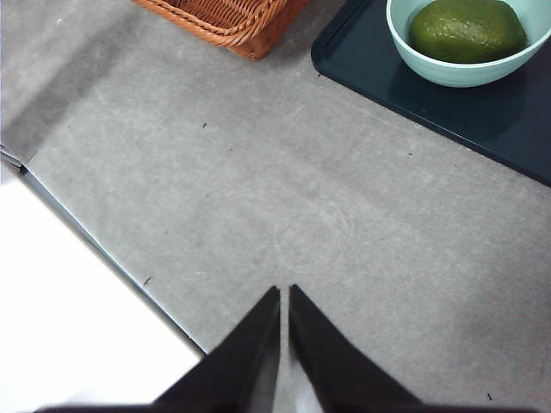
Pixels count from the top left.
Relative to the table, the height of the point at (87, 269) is 0cm.
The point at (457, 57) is 4cm above the table.
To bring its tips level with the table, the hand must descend 18cm.
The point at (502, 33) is 5cm above the table.
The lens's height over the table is 30cm.
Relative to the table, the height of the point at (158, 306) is 0cm.
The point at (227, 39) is 6cm above the table.
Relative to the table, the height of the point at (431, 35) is 5cm.
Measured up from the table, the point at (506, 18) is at 5cm.
